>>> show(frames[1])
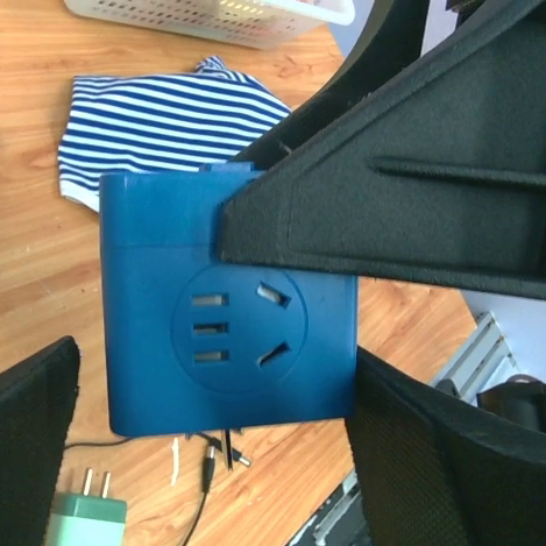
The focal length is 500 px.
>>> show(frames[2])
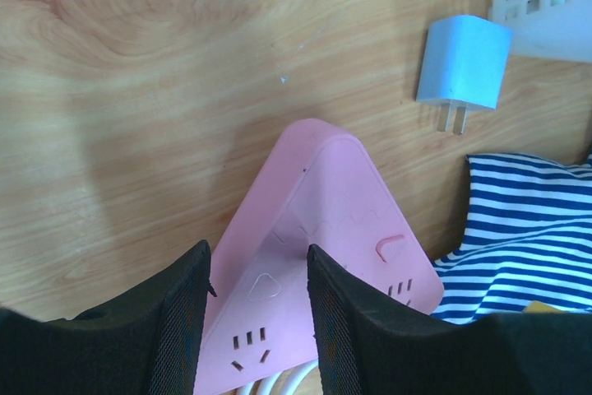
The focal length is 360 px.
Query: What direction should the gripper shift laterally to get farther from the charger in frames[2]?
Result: left
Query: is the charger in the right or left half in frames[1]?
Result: left
